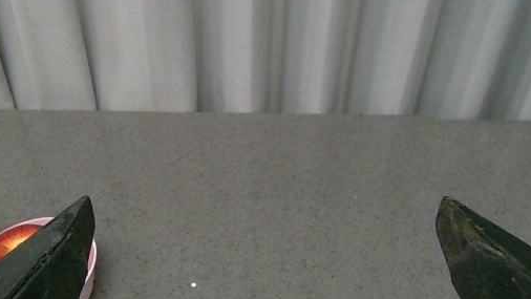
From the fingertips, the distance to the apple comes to 40.2 cm.
